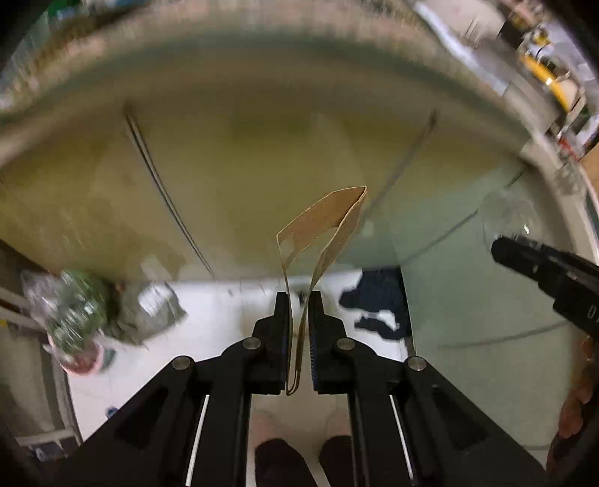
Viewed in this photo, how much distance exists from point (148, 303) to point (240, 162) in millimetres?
641

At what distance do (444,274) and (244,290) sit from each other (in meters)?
0.648

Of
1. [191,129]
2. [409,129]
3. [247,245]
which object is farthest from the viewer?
[247,245]

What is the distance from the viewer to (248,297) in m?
0.751

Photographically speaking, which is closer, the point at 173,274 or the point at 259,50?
the point at 259,50

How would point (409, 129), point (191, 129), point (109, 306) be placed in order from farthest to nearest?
point (109, 306)
point (409, 129)
point (191, 129)

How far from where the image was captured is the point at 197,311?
0.699 metres

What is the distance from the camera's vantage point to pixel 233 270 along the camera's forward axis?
0.643m

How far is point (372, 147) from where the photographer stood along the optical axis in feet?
0.811

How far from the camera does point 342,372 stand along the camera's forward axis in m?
0.067

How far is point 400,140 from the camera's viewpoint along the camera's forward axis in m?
0.237

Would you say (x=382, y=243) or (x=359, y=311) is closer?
(x=382, y=243)

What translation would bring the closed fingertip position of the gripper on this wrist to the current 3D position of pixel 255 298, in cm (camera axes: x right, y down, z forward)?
(-15.2, 16.1, 62.3)

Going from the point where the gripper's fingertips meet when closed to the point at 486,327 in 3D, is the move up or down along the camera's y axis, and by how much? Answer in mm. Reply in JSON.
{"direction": "down", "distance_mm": 183}

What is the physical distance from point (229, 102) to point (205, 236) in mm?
289

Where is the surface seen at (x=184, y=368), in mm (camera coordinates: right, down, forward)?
(-38, 41, 59)

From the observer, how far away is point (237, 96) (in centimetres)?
16.2

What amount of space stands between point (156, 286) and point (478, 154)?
909 mm

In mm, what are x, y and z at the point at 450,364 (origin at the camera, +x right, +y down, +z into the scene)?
(462, 380, 519)

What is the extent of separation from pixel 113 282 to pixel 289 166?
0.787 metres

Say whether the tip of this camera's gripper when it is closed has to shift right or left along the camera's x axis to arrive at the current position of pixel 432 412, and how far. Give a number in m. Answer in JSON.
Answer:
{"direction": "right", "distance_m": 0.037}

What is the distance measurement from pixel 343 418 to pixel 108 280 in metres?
0.956

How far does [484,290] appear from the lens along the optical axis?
0.424 m

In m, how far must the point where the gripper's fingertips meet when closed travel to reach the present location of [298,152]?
0.176

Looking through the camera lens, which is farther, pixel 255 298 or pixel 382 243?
pixel 255 298

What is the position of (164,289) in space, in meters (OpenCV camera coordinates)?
(-0.459, 0.161, 0.664)

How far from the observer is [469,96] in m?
0.145
